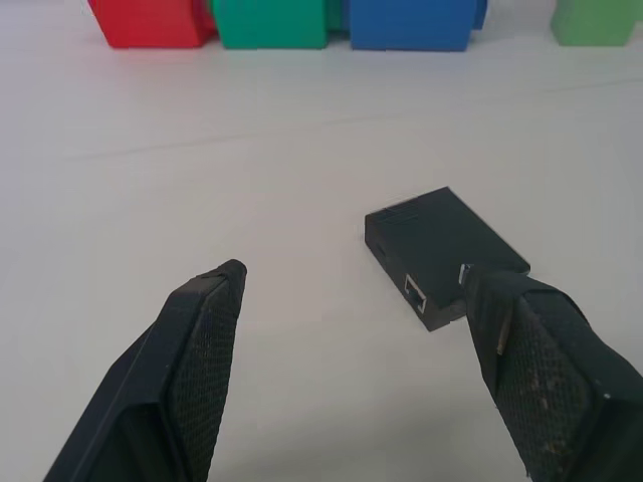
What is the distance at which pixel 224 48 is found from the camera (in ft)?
1.25

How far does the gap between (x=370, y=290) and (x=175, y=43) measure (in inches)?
13.34

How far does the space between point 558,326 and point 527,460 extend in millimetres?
26

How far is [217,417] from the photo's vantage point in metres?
0.08

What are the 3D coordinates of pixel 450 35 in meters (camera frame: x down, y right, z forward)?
(-0.175, 0.109, 0.330)

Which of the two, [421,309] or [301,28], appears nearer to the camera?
[421,309]

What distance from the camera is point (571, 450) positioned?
6.0cm

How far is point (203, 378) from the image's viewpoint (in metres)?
0.07

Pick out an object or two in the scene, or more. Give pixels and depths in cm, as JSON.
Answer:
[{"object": "box", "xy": [441, 255], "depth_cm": 16.5}]

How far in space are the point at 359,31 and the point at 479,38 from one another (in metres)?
0.12

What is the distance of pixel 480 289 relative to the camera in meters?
0.09

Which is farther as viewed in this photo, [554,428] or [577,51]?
[577,51]

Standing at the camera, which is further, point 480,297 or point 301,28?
point 301,28

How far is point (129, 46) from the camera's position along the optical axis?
1.290 feet

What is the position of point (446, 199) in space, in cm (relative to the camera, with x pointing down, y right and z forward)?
(-2.1, 5.9, 18.8)

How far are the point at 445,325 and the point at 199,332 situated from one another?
12.0 centimetres

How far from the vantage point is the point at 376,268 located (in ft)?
0.62

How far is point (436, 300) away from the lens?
0.15m
